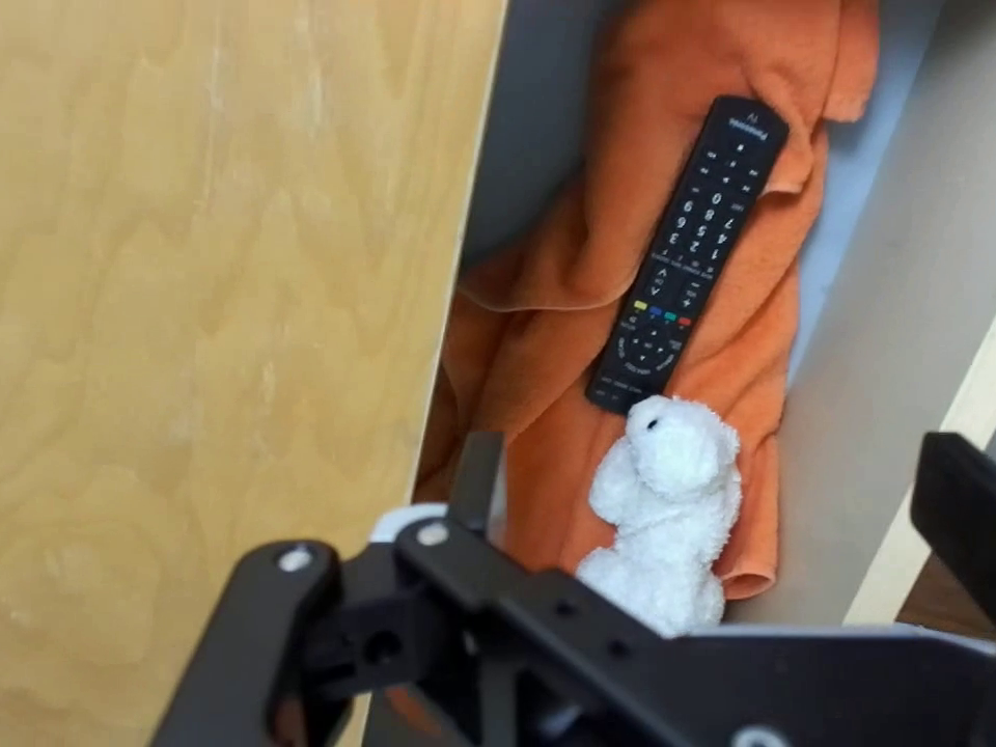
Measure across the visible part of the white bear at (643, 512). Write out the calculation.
Real size ~ 9.3 cm
Opposite edges: (590, 503), (730, 528)
Size in pixels = sqrt((730 - 590)**2 + (528 - 503)**2) = 142 px
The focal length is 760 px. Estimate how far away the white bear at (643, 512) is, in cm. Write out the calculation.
Depth = focal length * real size / size in pixels = 760 * 9.3 / 142 = 49.8 cm
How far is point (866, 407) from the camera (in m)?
0.438
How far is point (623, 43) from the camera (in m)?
0.436
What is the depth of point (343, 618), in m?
0.109
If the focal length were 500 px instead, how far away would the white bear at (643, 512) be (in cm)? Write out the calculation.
Depth = focal length * real size / size in pixels = 500 * 9.3 / 142 = 32.7 cm
